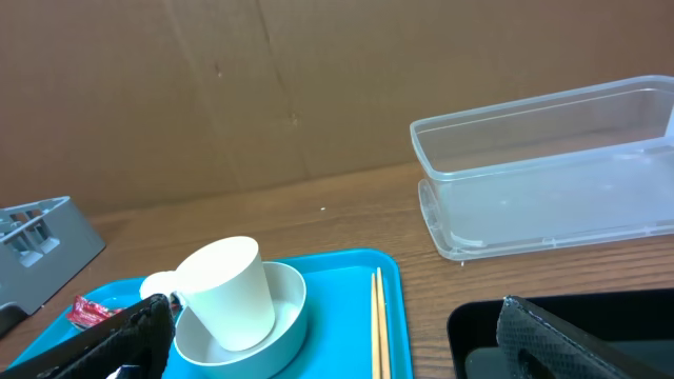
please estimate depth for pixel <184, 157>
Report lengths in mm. 664
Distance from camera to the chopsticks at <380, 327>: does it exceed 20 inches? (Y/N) N
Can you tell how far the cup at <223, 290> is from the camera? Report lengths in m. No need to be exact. 0.27
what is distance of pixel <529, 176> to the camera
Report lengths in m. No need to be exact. 0.31
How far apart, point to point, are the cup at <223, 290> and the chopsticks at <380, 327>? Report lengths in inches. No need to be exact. 6
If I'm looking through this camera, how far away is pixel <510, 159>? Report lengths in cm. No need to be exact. 49
